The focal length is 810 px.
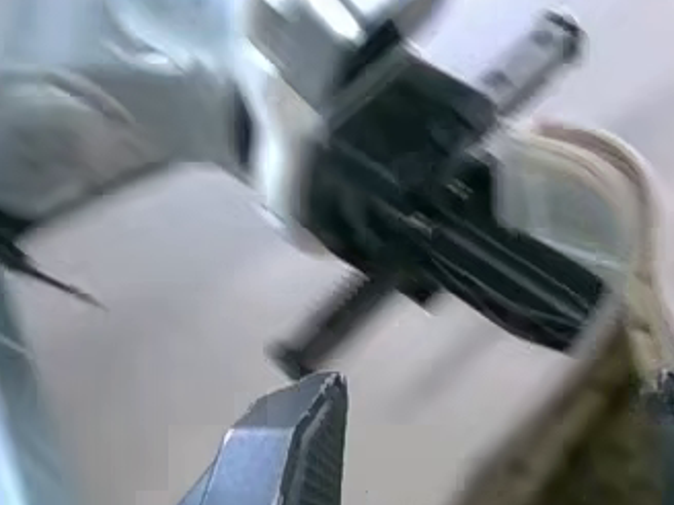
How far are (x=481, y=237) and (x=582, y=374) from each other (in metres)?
0.053

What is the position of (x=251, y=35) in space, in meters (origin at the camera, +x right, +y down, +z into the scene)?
(-0.018, -0.047, 0.183)

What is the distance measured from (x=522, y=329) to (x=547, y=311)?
0.010 meters

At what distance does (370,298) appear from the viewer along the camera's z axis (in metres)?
0.216

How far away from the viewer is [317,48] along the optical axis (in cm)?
17.3

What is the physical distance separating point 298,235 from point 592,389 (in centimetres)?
10.3

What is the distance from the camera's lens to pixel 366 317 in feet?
0.711

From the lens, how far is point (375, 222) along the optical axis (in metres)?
0.207

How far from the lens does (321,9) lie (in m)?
0.164

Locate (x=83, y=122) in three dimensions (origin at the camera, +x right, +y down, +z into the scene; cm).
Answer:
(-7.7, -3.9, 26.2)

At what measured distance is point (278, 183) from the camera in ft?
0.701

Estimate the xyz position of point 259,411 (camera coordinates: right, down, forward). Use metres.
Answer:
(-0.008, 0.017, 0.085)

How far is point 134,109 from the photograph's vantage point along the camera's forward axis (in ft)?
0.845

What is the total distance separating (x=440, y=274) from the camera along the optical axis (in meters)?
0.205

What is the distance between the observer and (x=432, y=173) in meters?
0.191
